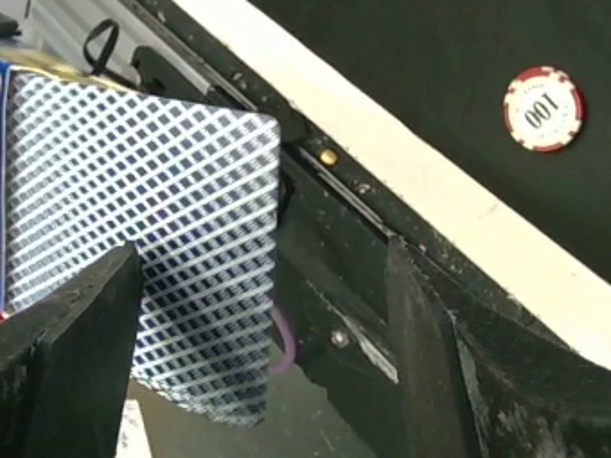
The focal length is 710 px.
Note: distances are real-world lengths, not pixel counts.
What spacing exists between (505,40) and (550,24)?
2.5cm

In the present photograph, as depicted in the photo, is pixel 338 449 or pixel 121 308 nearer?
pixel 121 308

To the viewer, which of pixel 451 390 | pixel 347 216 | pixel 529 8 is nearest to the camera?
pixel 451 390

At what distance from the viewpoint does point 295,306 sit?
19.65 inches

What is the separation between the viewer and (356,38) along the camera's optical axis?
425mm

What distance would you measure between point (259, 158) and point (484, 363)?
0.06m

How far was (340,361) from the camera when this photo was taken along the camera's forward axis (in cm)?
47.9

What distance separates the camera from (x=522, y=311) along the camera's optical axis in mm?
386

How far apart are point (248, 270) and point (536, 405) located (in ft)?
0.25

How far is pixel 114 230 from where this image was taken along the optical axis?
5.98 inches

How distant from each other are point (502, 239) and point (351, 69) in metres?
0.14

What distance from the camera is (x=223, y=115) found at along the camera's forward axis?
132 mm

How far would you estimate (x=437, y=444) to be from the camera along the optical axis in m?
0.11

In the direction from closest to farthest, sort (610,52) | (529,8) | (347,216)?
(610,52), (529,8), (347,216)

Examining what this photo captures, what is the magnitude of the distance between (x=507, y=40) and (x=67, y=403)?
12.48 inches

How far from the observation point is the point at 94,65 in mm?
614

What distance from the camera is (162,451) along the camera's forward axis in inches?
25.65

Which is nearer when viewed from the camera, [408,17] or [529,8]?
[529,8]

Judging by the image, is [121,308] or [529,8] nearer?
[121,308]

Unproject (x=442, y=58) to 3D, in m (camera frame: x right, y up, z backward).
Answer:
(0.076, 0.095, -0.388)

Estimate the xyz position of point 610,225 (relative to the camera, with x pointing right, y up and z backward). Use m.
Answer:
(0.147, 0.002, -0.343)

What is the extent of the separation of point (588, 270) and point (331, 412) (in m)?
0.21

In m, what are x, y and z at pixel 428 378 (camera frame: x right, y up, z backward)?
(0.019, -0.023, -0.112)
